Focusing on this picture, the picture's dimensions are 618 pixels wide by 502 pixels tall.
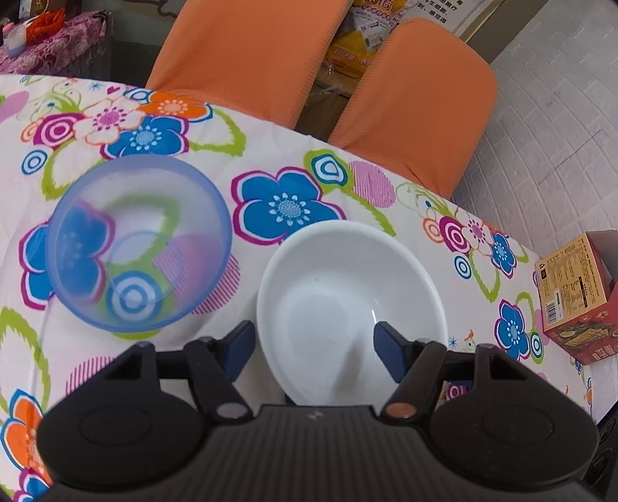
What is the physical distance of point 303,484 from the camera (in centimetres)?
3.7

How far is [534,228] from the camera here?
1.893 feet

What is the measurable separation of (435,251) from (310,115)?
72.9cm

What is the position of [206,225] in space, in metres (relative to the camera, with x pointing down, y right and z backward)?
(-0.018, -0.063, -0.151)

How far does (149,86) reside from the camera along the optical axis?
1.672ft

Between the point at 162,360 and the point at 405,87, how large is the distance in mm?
702

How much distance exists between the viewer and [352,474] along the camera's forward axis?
0.039 metres

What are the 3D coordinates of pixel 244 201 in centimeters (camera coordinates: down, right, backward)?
(-4.0, -5.4, -20.1)

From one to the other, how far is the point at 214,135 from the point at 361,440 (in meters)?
0.240

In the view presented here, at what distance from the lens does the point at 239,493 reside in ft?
0.111

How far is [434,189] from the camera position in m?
0.750

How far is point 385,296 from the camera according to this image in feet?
0.604

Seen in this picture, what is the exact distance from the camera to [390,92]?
579 millimetres

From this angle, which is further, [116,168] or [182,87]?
[182,87]

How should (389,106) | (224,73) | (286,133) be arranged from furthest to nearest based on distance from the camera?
(389,106), (224,73), (286,133)

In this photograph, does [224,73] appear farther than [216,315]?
Yes

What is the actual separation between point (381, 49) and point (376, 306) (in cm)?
62.1

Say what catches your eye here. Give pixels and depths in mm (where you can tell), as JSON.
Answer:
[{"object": "blue bowl", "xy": [139, 247], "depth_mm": 154}, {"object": "flowered tablecloth", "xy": [328, 192], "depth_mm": 240}, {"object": "red carton", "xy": [575, 297]}, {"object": "white bowl", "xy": [347, 293], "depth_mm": 187}]
